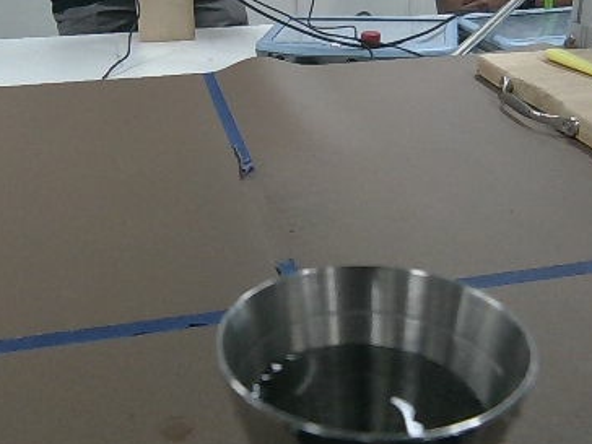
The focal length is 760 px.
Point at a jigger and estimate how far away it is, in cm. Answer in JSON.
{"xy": [379, 381], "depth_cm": 16.2}
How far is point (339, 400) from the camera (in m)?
0.16
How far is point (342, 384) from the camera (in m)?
0.16
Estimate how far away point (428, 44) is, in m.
1.10
